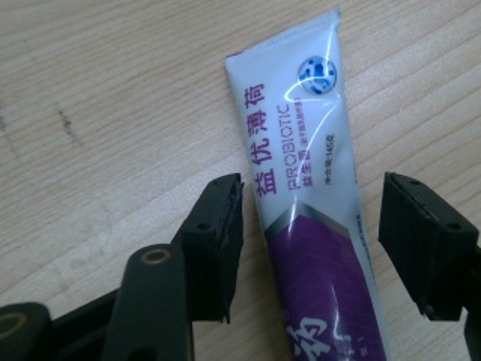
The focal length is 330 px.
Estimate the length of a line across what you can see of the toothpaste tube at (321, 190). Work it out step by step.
Actual size ≈ 3.5 cm
Opposite edges: (257, 200), (357, 186)
Size in pixels = √((357 − 257)² + (200 − 186)²) = 101 px
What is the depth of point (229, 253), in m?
0.08
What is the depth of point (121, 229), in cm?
12.1
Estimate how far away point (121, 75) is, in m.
0.13
